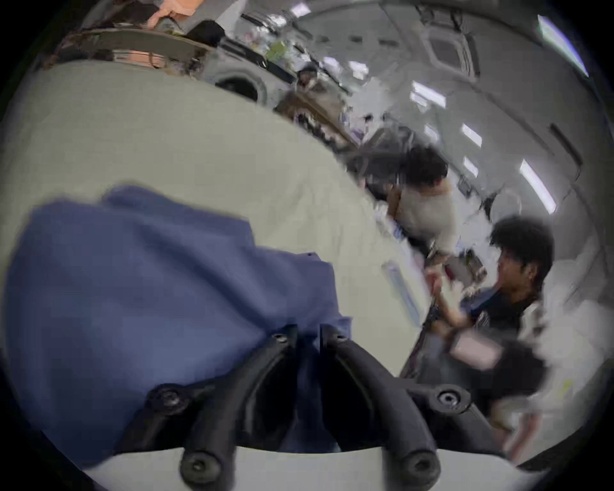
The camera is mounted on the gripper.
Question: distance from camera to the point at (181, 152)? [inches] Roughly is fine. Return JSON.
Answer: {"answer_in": 6}

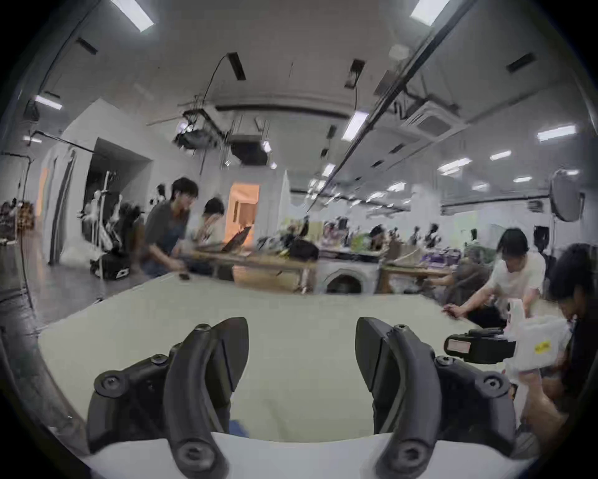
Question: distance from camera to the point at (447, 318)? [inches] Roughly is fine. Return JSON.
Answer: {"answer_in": 32}

